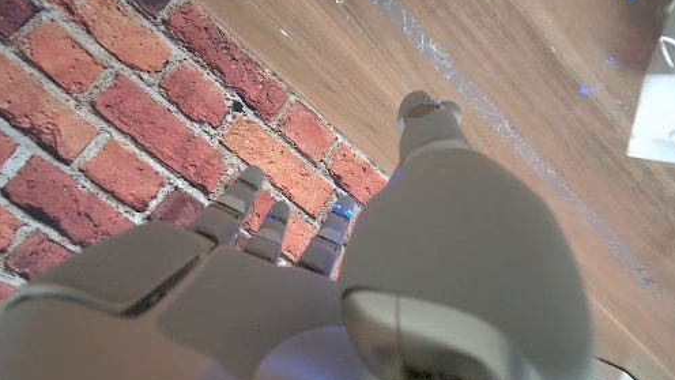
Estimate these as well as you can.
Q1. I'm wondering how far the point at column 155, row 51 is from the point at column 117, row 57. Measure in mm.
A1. around 47 millimetres

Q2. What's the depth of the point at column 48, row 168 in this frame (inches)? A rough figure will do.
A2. around 15 inches

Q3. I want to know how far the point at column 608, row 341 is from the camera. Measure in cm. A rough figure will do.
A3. around 55 centimetres

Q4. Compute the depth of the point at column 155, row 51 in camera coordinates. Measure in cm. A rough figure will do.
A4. around 41 centimetres

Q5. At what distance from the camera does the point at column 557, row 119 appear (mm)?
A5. around 239 millimetres

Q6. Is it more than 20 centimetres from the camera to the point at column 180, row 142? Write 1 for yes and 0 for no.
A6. 1

